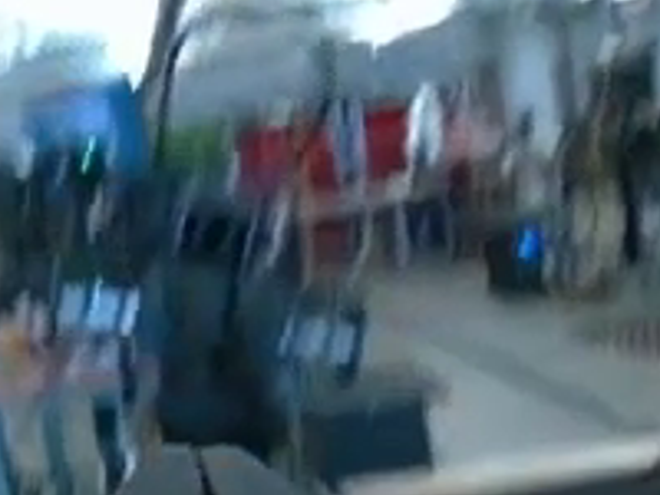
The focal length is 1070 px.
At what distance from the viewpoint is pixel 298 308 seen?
652 mm

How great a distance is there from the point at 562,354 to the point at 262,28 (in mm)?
2023

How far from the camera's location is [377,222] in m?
5.30

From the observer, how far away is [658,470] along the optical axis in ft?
2.85

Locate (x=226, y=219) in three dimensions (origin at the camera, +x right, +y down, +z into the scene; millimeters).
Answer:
(-67, -17, 659)

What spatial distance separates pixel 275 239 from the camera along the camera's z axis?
67.5 cm

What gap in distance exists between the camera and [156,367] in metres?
0.62

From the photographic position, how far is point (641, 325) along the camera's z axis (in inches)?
211.05

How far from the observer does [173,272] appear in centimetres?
63.7

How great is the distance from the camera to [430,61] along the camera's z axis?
5.25m

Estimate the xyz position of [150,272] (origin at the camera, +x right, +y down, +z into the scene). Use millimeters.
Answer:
(-109, 15, 631)

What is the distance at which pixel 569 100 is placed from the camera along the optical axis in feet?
18.05

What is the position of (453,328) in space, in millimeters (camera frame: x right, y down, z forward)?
(559, 397, 5346)
